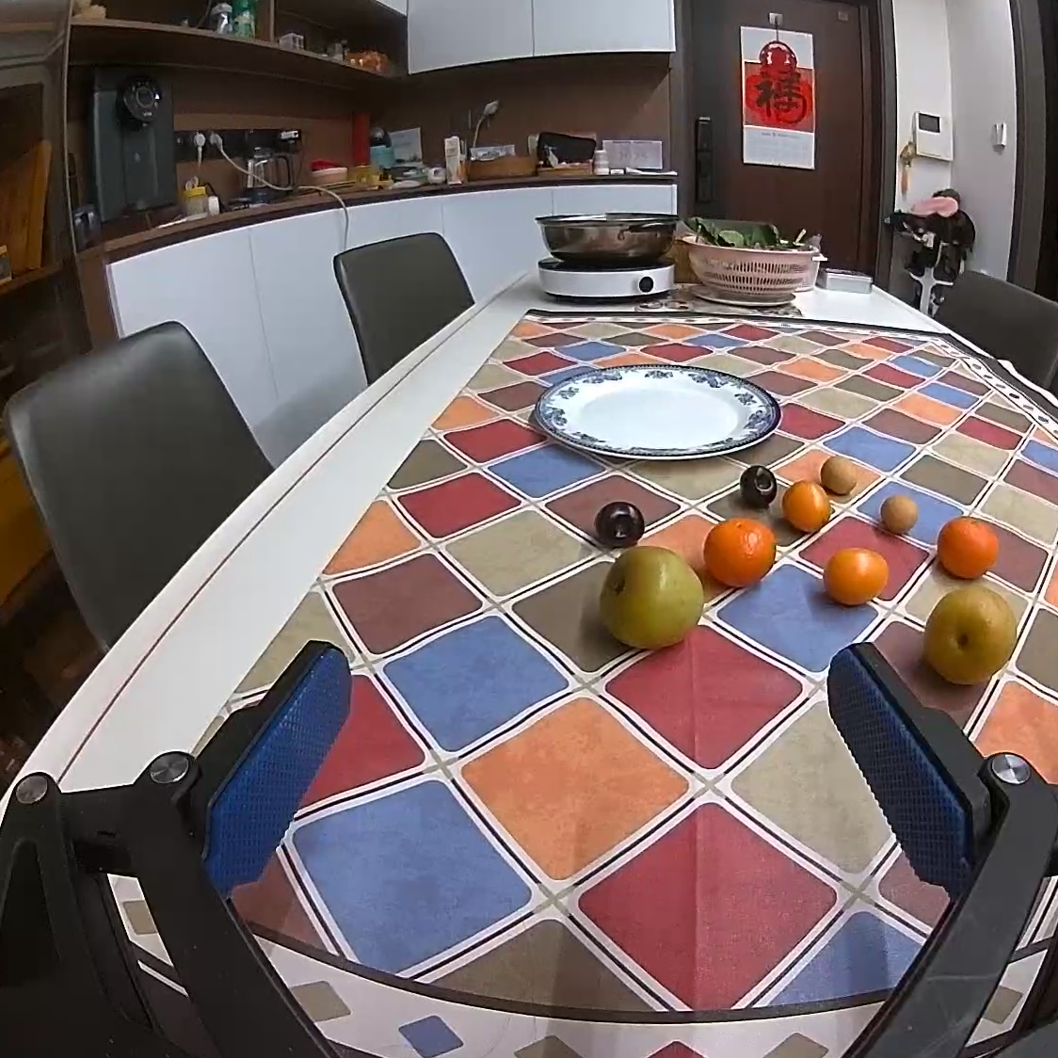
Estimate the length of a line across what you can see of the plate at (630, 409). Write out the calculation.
Actual size: about 21.7 cm
Opposite edges: (533, 411), (780, 411)
Apparent size = 780 - 533 = 247 px
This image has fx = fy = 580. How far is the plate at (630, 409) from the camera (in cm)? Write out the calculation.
Distance = focal length * actual size / apparent size = 580 * 21.7 / 247 = 51.0 cm
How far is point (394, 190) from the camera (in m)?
1.579
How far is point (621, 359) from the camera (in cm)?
67.1
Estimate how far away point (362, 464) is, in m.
0.446
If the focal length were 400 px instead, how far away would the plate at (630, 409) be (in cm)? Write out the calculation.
Distance = focal length * actual size / apparent size = 400 * 21.7 / 247 = 35.1 cm
